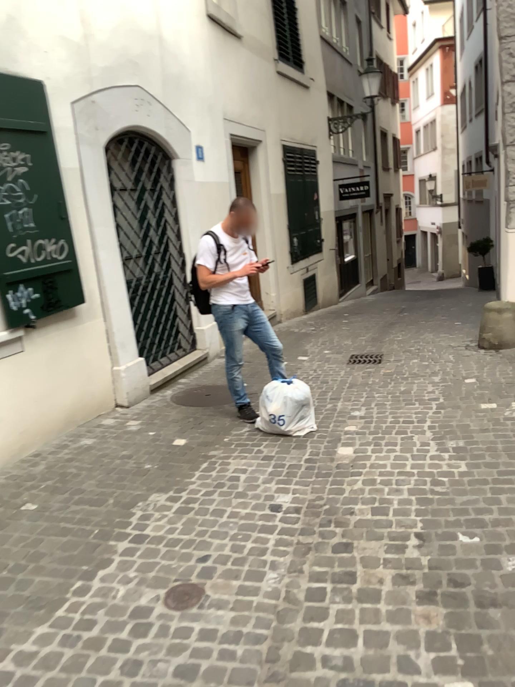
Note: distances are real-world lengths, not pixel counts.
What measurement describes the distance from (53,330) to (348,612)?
3066 mm

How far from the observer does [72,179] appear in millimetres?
4465

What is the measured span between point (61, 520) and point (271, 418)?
5.27ft

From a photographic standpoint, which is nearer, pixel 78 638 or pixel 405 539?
pixel 78 638

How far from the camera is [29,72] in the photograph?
412cm

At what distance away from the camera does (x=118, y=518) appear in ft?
10.1

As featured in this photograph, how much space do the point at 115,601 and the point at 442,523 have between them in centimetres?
152

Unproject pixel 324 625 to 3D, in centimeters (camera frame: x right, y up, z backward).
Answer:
(25, -107, -214)

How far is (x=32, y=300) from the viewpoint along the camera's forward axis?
13.1ft

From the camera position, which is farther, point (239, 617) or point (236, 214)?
point (236, 214)

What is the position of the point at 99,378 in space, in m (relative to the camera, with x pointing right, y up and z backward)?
(-1.37, -0.32, -4.90)

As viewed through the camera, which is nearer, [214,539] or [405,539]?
[405,539]

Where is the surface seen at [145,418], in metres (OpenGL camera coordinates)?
(-0.96, -0.65, -4.78)

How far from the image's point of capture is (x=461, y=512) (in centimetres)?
277

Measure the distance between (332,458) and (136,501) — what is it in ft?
4.05

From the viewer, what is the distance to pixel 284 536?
2762mm

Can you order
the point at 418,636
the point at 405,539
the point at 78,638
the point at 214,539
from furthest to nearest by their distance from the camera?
the point at 214,539 → the point at 405,539 → the point at 78,638 → the point at 418,636

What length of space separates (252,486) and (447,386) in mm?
2188

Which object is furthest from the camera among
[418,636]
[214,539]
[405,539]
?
[214,539]

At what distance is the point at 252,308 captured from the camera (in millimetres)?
4391

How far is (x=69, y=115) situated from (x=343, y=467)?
336 cm

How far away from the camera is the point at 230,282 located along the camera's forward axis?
4277 millimetres

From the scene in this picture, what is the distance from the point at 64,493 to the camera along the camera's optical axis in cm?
343
